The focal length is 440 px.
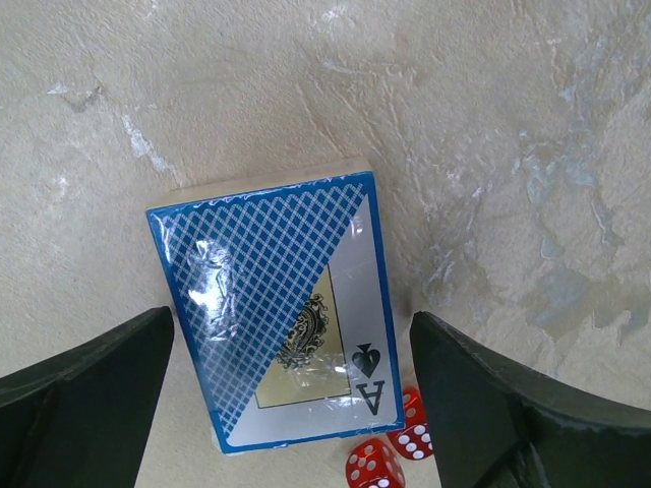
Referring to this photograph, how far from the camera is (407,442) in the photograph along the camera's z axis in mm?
158

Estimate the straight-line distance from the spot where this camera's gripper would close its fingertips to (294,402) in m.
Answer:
0.03

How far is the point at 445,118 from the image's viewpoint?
13.6cm

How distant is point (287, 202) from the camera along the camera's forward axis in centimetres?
12.1

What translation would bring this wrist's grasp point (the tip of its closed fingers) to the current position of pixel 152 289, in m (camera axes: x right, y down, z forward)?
(-0.049, -0.009, 0.003)

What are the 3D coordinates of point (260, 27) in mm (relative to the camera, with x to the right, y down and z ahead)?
(-19, -62, 125)

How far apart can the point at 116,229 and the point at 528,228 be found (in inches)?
5.44

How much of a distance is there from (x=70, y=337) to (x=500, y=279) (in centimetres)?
15.6

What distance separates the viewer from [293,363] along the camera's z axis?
0.14m

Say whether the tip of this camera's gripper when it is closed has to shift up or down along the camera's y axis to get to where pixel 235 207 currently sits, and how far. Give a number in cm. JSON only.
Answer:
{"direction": "up", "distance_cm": 3.5}

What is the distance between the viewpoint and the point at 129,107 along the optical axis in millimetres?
130

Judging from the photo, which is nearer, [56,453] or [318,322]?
[56,453]

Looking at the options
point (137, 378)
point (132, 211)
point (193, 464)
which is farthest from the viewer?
point (193, 464)

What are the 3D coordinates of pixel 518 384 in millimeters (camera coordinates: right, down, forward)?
(37, 27, 85)

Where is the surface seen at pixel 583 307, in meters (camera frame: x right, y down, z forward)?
(0.094, 0.023, 0.162)

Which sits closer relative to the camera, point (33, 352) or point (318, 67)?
point (318, 67)

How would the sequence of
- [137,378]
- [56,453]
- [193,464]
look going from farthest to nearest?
[193,464], [137,378], [56,453]

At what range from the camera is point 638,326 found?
167mm

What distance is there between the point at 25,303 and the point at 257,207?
97mm

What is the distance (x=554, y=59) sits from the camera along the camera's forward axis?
0.13 meters

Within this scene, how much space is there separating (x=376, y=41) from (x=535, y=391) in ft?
0.33

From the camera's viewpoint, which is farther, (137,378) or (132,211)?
(132,211)

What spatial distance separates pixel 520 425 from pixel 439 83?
0.10 meters

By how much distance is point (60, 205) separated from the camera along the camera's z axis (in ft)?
0.46

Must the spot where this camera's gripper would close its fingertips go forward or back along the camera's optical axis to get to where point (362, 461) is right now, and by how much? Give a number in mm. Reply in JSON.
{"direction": "forward", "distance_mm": 24}

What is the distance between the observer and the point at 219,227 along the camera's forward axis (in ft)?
0.40

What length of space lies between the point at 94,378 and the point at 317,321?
0.06m
